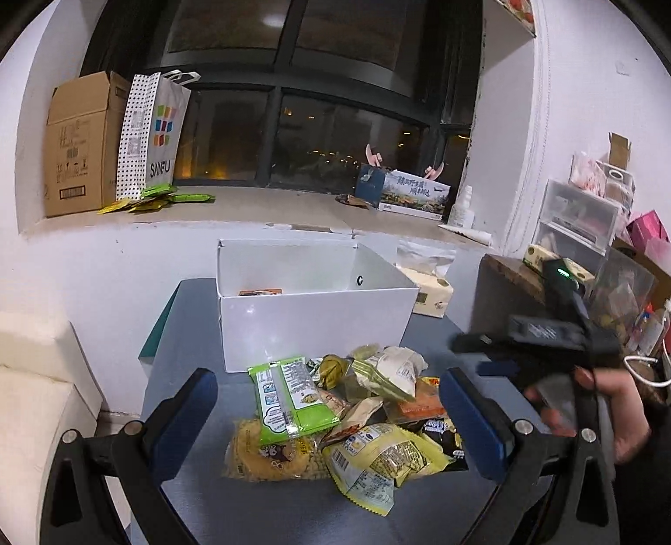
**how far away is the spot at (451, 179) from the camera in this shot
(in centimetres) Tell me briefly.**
From where the picture was taken, the spot at (451, 179) is about 104.6 cm away.

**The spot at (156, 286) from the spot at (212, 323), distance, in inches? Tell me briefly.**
distance from the spot at (156, 286) to the spot at (212, 323) is roughly 9.1 in

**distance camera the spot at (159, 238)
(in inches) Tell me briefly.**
The spot at (159, 238) is at a depth of 18.7 in.

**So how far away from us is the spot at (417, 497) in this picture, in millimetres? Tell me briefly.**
In camera coordinates, the spot at (417, 497) has a depth of 199 mm.

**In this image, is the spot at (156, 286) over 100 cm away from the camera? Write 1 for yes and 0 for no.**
0

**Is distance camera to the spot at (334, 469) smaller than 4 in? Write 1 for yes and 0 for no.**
0

